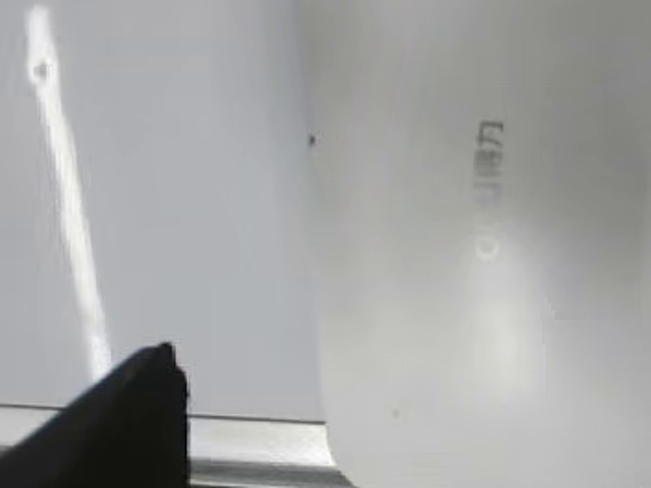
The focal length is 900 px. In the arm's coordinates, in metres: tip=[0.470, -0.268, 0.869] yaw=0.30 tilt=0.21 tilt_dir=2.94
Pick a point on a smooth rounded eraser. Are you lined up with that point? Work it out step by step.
Smooth rounded eraser: at (496, 152)
Where the gripper would land: (480, 286)
Error right in the image ≈ 0.002 m
Error up in the image ≈ 0.024 m
Image right, in the arm's axes = (cos(yaw), sin(yaw)) = (cos(0.30), sin(0.30)) = (0.955, 0.296)
Image up, in the arm's axes = (-sin(yaw), cos(yaw)) = (-0.296, 0.955)
Move = error right · image right + error up · image up = 0.002 · (0.955, 0.296) + 0.024 · (-0.296, 0.955) = (-0.005, 0.024) m
Goal = tip + move = (0.470, -0.268) + (-0.005, 0.024) = (0.465, -0.244) m
Length of the move = √((-0.005)² + 0.024²) = 0.025 m
Lined up (within 0.02 m)? 0.025 ≥ 0.02, so no
